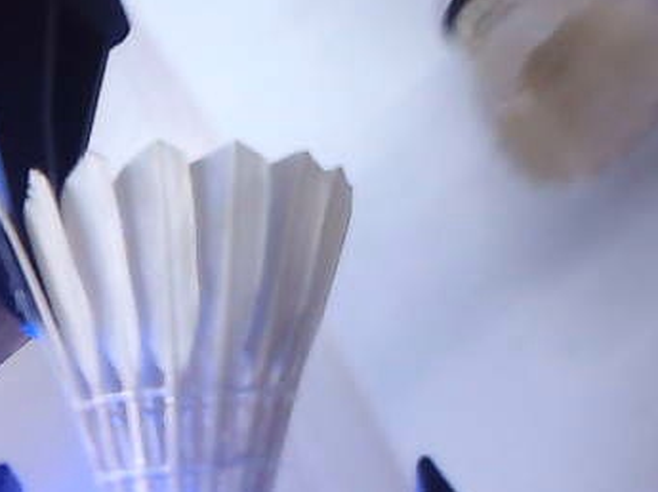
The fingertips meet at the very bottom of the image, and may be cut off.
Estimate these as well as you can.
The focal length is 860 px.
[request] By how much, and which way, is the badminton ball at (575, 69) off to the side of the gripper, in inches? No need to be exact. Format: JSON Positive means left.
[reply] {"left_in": -4}
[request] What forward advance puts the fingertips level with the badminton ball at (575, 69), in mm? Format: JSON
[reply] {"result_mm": 189}
